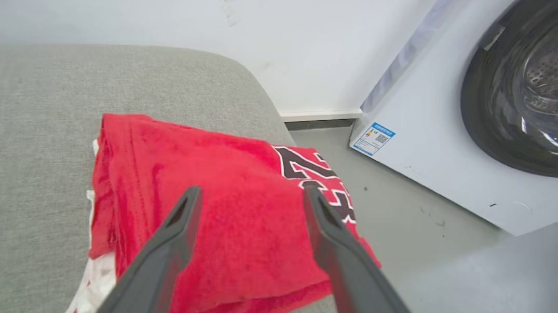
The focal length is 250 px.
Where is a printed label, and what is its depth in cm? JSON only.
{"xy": [377, 136], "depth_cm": 76.3}
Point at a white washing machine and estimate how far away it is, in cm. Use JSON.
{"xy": [469, 124], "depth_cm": 62.8}
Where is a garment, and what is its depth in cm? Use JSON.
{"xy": [252, 276], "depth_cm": 16.2}
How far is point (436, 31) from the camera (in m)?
0.54
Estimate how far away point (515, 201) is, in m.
0.78
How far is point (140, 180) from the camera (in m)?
0.16
